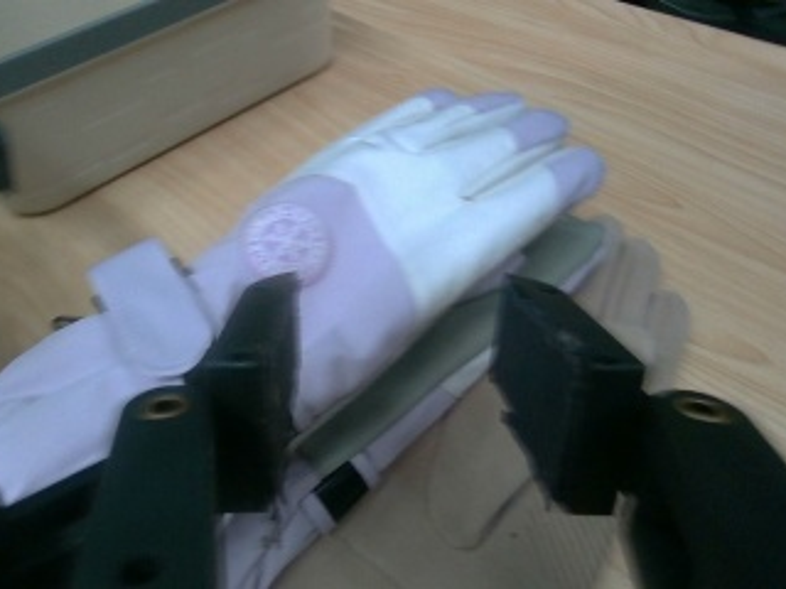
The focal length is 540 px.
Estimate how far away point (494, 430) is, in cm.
19.7
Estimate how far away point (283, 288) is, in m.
0.10
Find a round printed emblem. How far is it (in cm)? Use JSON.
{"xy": [286, 241], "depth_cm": 17.2}
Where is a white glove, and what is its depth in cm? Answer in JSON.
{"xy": [406, 214], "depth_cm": 17.8}
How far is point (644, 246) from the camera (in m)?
0.25
